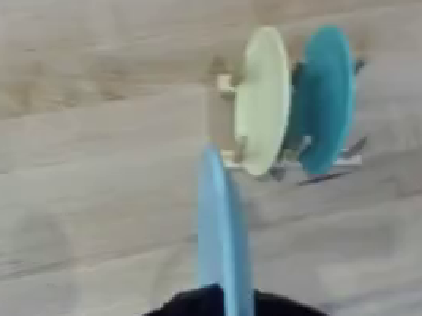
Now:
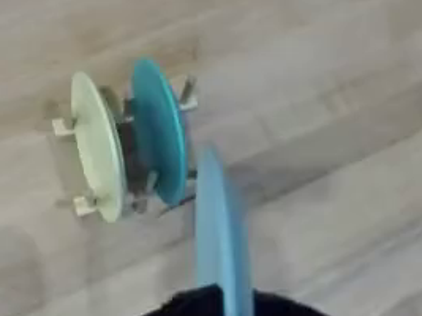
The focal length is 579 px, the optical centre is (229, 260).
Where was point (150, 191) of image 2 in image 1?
[296, 160]
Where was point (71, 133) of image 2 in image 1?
[233, 90]
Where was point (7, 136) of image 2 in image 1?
[172, 82]
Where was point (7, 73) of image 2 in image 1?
[186, 25]
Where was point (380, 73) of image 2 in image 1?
out of view
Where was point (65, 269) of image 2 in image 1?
[196, 217]
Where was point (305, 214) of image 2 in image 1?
out of view
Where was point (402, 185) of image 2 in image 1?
out of view
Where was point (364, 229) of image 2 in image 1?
out of view
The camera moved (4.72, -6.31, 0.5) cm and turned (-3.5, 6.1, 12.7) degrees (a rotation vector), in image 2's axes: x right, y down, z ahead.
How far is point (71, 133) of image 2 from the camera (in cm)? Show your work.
Same point in image 1: (233, 90)
Lens distortion: small
With the camera's turn undone = (233, 90) rotated by (3.5, -6.1, -12.7) degrees = (128, 60)
Disparity in y = 60 - 133 = -73 px
Pixels from centre = 60 - 260 = -200 px
Depth = (focal length * move down - pixels from centre * move ahead) / disparity = (579 * (-6.31) - (-200) * 0.5) / (-73) = (-3653.49 - (-100)) / (-73) = -3553.49 / (-73) = 48.7 cm
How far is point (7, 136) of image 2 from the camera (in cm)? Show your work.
Same point in image 1: (172, 82)
Lens distortion: small
With the camera's turn undone = (172, 82) rotated by (3.5, -6.1, -12.7) degrees = (64, 63)
Disparity in y = 63 - 136 = -73 px
Pixels from centre = 63 - 260 = -197 px
Depth = (focal length * move down - pixels from centre * move ahead) / disparity = (579 * (-6.31) - (-197) * 0.5) / (-73) = (-3653.49 - (-98.5)) / (-73) = -3554.99 / (-73) = 48.7 cm
